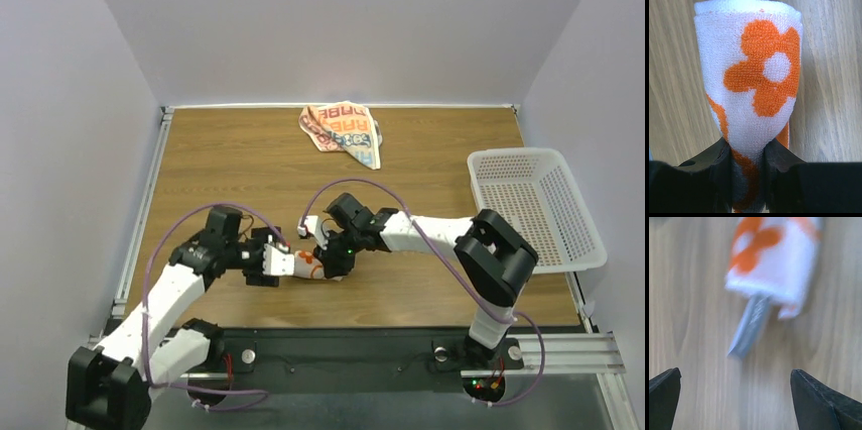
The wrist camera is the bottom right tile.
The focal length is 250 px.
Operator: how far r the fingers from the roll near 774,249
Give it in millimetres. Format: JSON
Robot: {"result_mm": 87}
